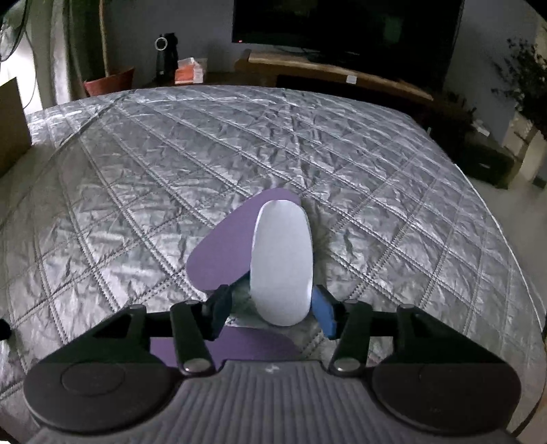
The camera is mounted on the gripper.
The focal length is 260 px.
Q1. the insole at (282, 256), width
A1. 3.8 centimetres

Q2. Which is closer to where the photo was taken from, the insole at (282, 256) or the silver quilted table cover at (124, 179)?
A2. the insole

Q3. Measure how far the silver quilted table cover at (124, 179) and the insole at (282, 256) are from each other.
A3. 19.3 centimetres

